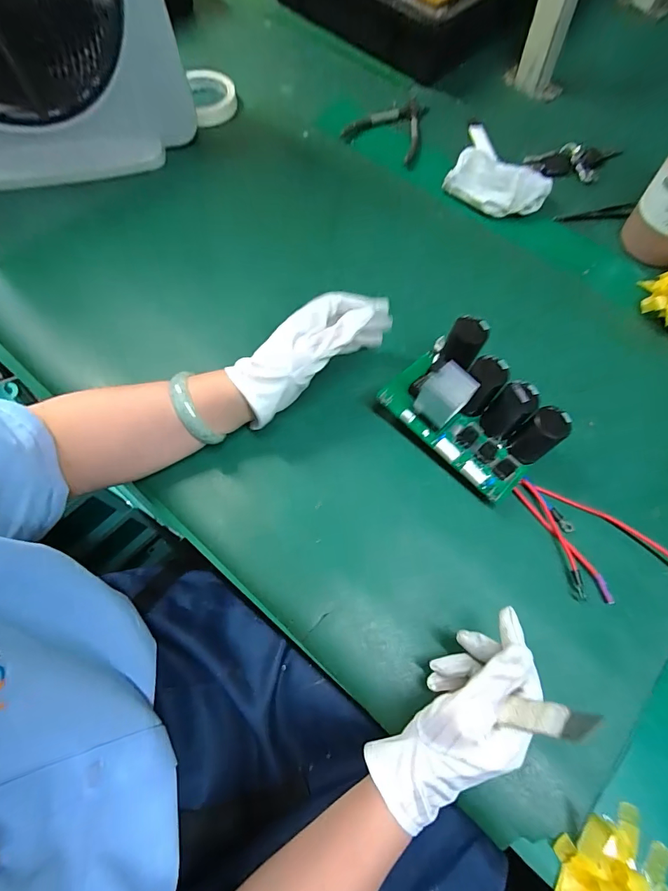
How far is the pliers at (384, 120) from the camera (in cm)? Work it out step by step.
Edges: (344, 128), (417, 158)
Physical span across the line of sight ≈ 11.4 cm
Apparent span = √((417 − 344)² + (158 − 128)²) = 79 px
Focal length ≈ 400 px
Distance from the camera = focal length × physical span / apparent span = 400 × 11.4 / 79 = 57.7 cm
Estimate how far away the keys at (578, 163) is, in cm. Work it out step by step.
Edges: (523, 163), (621, 152)
Physical span across the line of sight ≈ 13.9 cm
Apparent span = √((621 − 523)² + (163 − 152)²) = 99 px
Distance from the camera = focal length × physical span / apparent span = 400 × 13.9 / 99 = 56.2 cm
